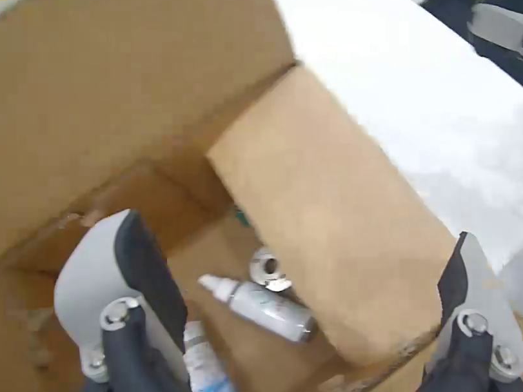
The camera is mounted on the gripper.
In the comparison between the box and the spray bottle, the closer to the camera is the box.
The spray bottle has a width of 3.8 centimetres.
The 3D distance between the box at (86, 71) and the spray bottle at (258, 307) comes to 25.7 centimetres.
